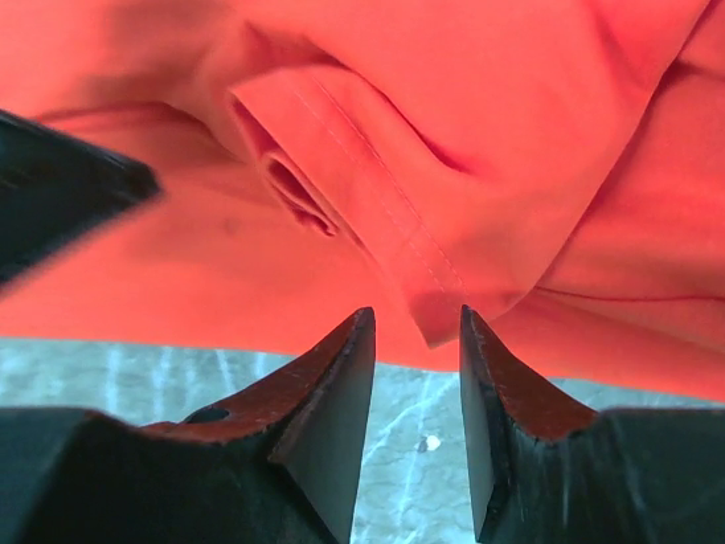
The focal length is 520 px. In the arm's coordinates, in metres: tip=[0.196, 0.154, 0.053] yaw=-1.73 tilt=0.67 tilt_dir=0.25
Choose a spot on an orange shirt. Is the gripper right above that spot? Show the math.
Orange shirt: pixel (584, 142)
Going straight down, the gripper lands at: (423, 315)
Gap right in the image ≈ 0.043 m
Gap up in the image ≈ 0.050 m
Image right, in the arm's axes = (cos(yaw), sin(yaw)) = (cos(-1.73), sin(-1.73)) = (-0.159, -0.987)
Image up, in the arm's axes = (-sin(yaw), cos(yaw)) = (0.987, -0.159)
Move = gap right × image right + gap up × image up = 0.043 × (-0.159, -0.987) + 0.050 × (0.987, -0.159) = (0.043, -0.050) m
Target = tip + move = (0.196, 0.154) + (0.043, -0.050) = (0.239, 0.104) m
Distance to move = √(0.043² + (-0.050)²) = 0.066 m
Lined up (within 0.02 m)? 0.066 ≥ 0.02, so no
